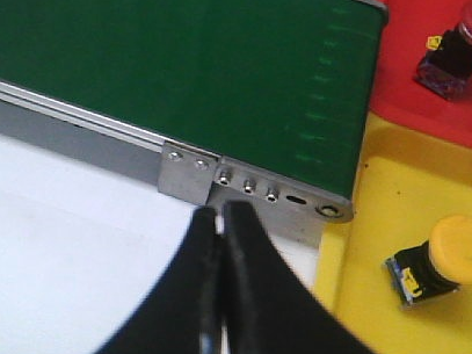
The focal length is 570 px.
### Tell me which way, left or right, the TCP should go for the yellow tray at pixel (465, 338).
right

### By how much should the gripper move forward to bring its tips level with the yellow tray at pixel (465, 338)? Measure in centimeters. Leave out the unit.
17.7

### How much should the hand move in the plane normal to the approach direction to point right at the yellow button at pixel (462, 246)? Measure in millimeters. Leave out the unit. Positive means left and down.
(-122, 108)

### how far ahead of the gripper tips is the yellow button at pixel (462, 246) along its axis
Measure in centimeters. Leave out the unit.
15.5

